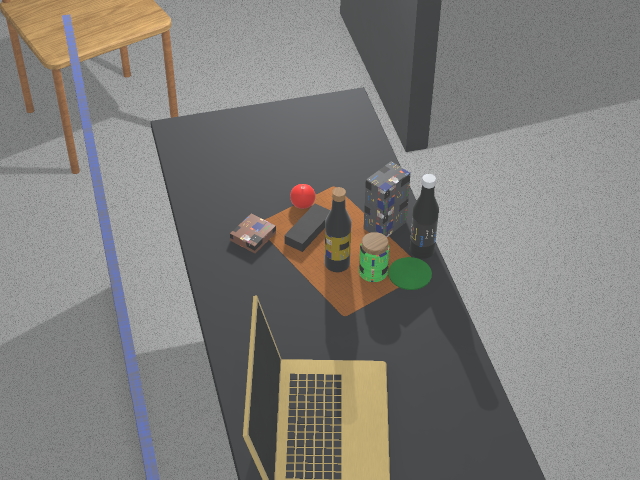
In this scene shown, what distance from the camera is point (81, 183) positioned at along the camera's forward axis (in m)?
3.86

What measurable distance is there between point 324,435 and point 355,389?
0.14 m

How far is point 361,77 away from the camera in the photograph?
14.003ft

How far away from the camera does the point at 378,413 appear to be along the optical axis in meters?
2.43

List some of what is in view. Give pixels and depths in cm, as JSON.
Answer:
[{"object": "block", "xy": [307, 228], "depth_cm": 279.3}, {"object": "coaster", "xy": [409, 273], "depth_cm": 272.5}]

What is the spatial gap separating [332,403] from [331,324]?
229 millimetres

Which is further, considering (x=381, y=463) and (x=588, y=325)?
(x=588, y=325)

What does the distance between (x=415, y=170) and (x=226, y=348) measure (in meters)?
1.52

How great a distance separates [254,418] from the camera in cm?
221.9

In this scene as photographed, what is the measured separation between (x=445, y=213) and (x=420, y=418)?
4.655 feet

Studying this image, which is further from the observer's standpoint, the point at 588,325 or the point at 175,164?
the point at 588,325

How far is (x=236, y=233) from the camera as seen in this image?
109.58 inches

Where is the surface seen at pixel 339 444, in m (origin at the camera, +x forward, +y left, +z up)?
(2.378, -0.040, -0.418)

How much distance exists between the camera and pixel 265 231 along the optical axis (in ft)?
9.15

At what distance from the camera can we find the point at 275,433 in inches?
93.53

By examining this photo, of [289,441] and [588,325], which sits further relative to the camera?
[588,325]

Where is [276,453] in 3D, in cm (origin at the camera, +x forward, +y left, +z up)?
(236.2, 8.8, -43.3)

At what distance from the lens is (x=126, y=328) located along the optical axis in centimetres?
214.0
